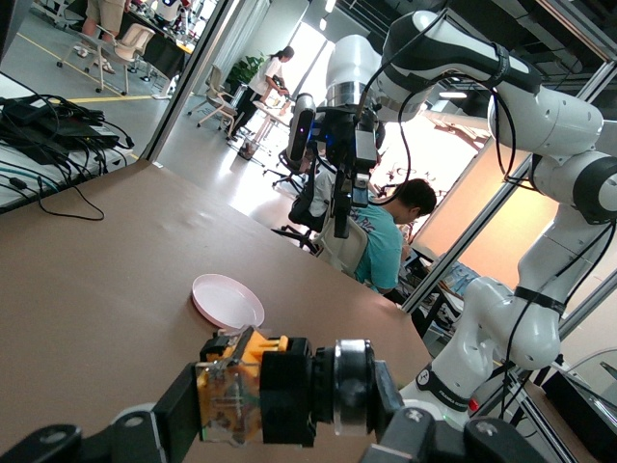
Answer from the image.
What's the depth of the point at (x=460, y=52) in this frame, in cm? Reply in plain English. Answer: The distance between the lens and the point at (x=460, y=52) is 52 centimetres.
Tell me how far into the scene the point at (x=511, y=76) sits, measured from the camera. Give it in cm. Reply in plain English. Answer: The point at (x=511, y=76) lies at roughly 55 centimetres from the camera.
The switch at (x=261, y=387) vs the point at (x=597, y=127), which is nearer the lens? Reply in plain English. Answer: Of the two, the switch at (x=261, y=387) and the point at (x=597, y=127), the one nearest the camera is the switch at (x=261, y=387).
The point at (x=382, y=263) nearer to the lens than the point at (x=335, y=166)? Yes or no? Answer: no
Can you tell me whether the point at (x=302, y=374) or the point at (x=437, y=272) is closer to the camera? Reply in plain English. Answer: In the comparison between the point at (x=302, y=374) and the point at (x=437, y=272), the closer to the camera is the point at (x=302, y=374).
